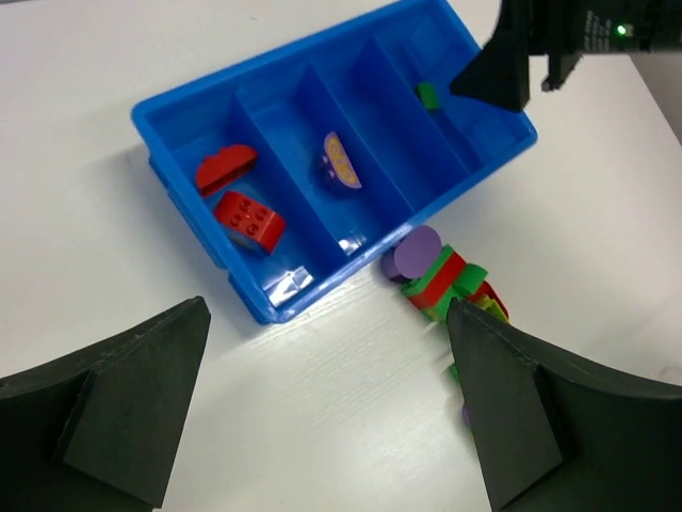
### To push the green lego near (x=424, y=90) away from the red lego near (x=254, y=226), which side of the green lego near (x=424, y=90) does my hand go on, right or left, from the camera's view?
left

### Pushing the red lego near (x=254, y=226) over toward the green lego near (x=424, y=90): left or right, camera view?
right

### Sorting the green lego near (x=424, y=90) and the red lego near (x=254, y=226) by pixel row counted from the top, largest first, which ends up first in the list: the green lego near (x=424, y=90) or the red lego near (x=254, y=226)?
the red lego

